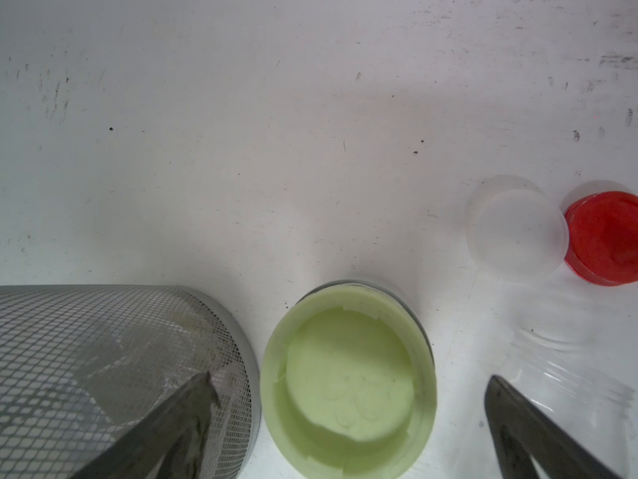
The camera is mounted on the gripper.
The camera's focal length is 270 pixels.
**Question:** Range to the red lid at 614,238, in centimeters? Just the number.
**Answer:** 17.2

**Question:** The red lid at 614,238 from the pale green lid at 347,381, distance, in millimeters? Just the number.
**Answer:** 215

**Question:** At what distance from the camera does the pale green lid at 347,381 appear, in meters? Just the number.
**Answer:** 0.124

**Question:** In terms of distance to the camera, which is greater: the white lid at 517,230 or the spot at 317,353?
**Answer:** white lid at 517,230

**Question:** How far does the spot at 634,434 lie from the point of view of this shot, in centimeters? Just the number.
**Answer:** 16.9

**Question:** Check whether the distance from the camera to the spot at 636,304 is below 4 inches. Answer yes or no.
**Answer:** no

